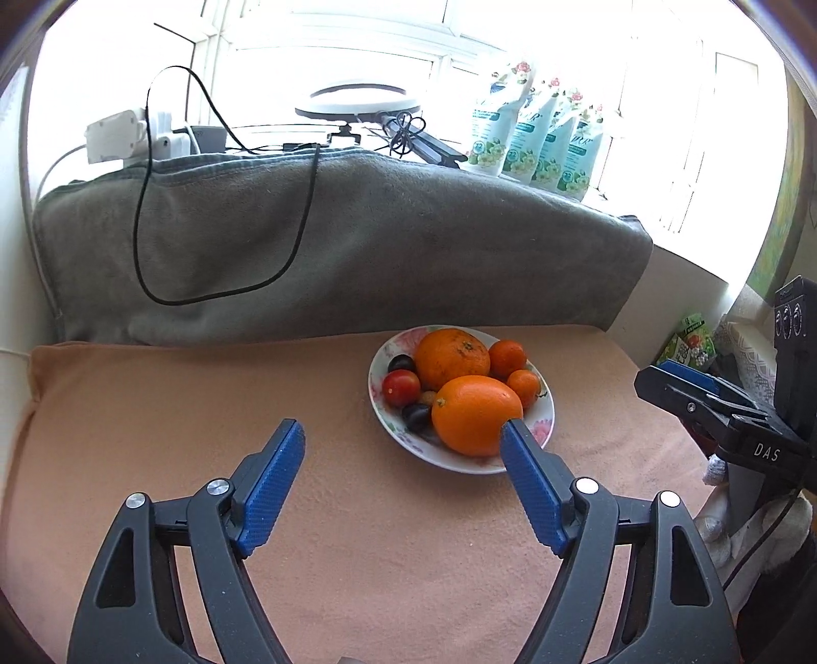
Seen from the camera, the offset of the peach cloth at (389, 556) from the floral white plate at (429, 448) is 3 cm to the left, 7 cm down and 6 cm back.
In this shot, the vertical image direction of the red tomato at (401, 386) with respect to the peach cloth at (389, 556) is up.
